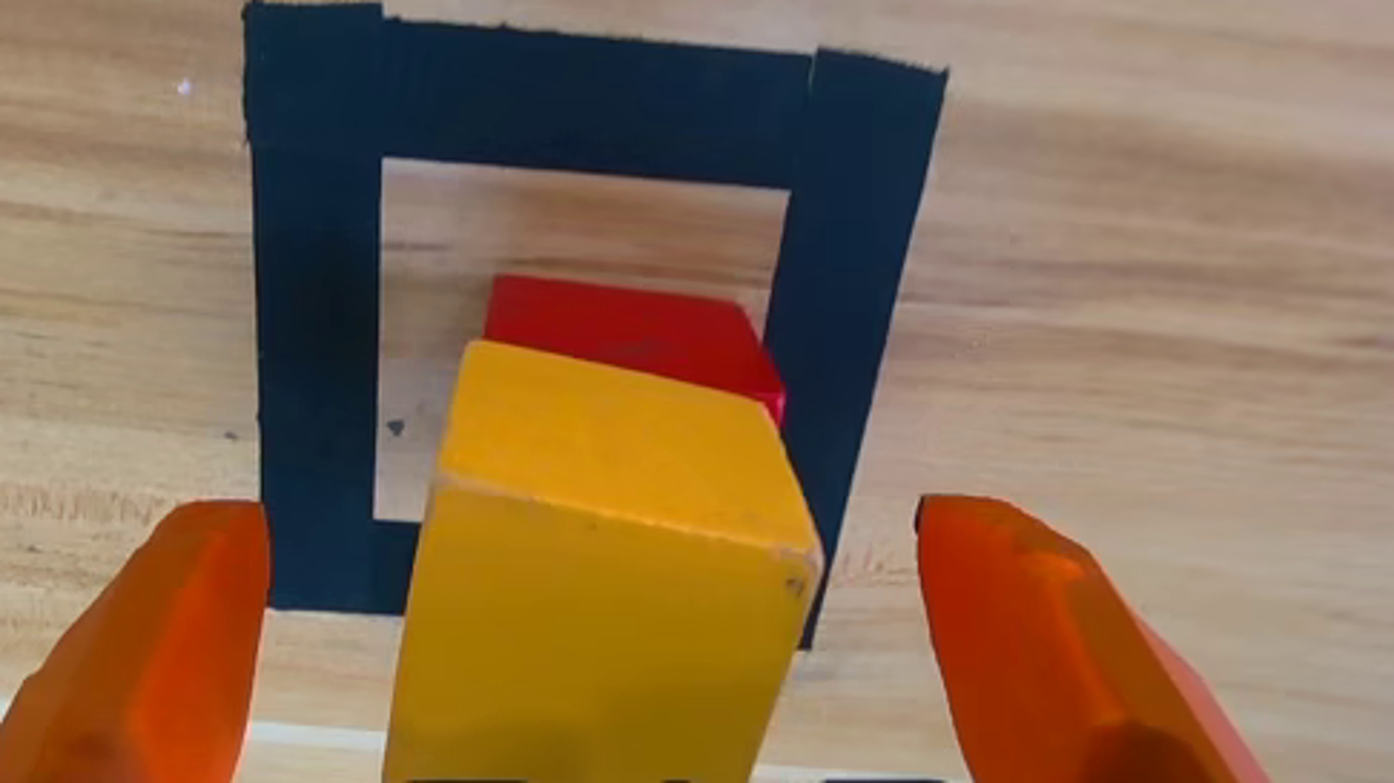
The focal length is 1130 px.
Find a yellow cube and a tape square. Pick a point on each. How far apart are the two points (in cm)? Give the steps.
Yellow cube: pixel (612, 580), depth ~ 10.8 cm
Tape square: pixel (580, 67), depth ~ 16.4 cm
Gap in the image plane ~ 7.0 cm
Depth gap = 16.4 - 10.8 = 5.6 cm
Straight-line distance = sqrt(gap in the image plane**2 + depth gap**2) = sqrt(7.0**2 + 5.6**2) = 9.0 cm
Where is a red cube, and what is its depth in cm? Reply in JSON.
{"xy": [635, 331], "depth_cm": 16.3}
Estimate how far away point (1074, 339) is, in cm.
18.1
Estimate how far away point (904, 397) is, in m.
0.186
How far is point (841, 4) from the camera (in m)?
0.159
